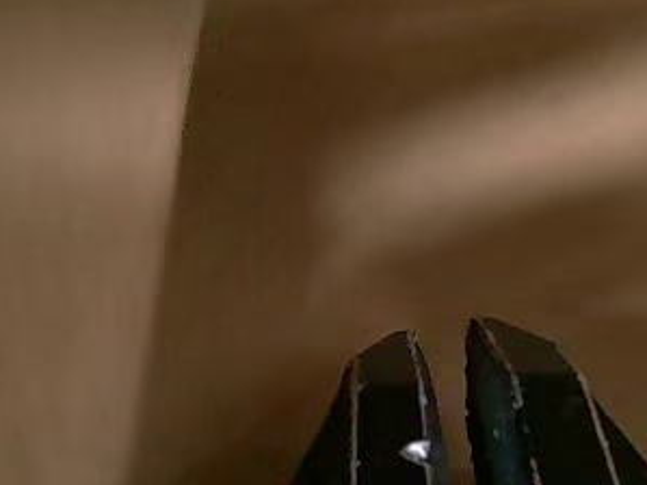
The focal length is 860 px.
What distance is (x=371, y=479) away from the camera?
6.9cm

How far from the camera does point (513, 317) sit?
0.363ft

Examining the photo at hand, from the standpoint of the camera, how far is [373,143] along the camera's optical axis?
0.121 meters

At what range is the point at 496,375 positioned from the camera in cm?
7.5

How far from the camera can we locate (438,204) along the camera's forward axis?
11.7 centimetres

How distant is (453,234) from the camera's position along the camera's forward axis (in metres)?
0.115

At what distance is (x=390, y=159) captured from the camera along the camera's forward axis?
0.120 m

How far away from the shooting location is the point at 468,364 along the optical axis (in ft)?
0.264

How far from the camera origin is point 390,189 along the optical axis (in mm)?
118

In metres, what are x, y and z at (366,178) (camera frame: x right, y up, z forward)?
(0.006, 0.009, 0.119)
